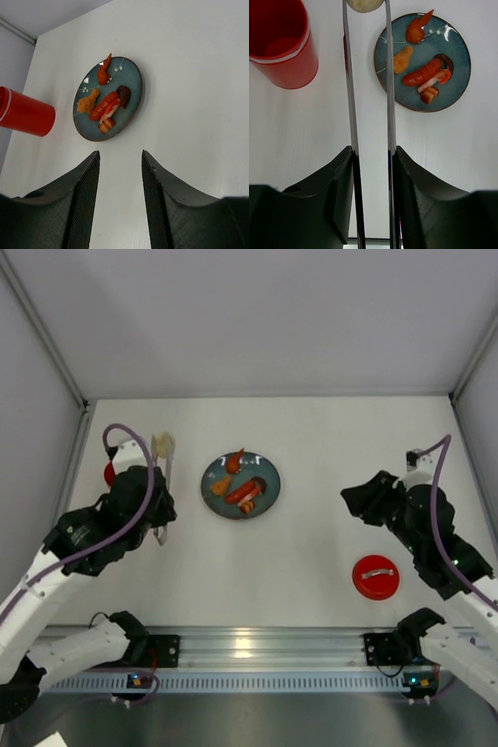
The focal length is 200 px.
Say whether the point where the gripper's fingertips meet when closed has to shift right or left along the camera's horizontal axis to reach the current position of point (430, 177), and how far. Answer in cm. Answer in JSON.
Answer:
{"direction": "right", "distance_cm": 2.5}

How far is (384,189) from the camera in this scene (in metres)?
0.408

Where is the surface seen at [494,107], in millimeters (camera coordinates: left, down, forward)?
(-279, -39, 465)

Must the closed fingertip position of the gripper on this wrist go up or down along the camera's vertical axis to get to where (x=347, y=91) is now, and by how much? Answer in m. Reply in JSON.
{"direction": "up", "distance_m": 0.086}

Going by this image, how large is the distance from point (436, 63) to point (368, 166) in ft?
0.825

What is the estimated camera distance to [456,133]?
444 mm

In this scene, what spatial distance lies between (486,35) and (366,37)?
11.29 inches

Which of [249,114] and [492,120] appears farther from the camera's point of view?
[492,120]

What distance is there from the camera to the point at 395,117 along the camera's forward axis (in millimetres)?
425

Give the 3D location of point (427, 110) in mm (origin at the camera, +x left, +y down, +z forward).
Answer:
(-110, -28, 411)

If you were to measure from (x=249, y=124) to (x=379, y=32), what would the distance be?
0.322 meters

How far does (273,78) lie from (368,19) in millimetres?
237

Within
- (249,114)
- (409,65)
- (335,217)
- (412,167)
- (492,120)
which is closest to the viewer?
(335,217)

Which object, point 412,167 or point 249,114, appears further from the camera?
point 249,114

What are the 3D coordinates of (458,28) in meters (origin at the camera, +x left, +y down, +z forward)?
(-0.197, -0.222, 0.466)

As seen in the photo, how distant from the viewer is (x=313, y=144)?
393mm

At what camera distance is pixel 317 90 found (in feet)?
1.322

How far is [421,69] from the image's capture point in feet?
1.331

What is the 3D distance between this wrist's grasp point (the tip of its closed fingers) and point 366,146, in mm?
262

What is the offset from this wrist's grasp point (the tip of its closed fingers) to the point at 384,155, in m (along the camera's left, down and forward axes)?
(-0.023, 0.043, 0.265)

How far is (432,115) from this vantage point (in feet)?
1.437

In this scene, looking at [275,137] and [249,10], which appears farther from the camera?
[275,137]

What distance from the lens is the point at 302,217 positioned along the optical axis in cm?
4.9

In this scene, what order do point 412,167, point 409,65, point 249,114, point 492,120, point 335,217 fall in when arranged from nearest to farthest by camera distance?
point 335,217
point 412,167
point 249,114
point 409,65
point 492,120

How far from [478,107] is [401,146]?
20.2 cm

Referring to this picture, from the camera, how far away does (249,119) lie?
378 mm

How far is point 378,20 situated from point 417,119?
0.230 meters
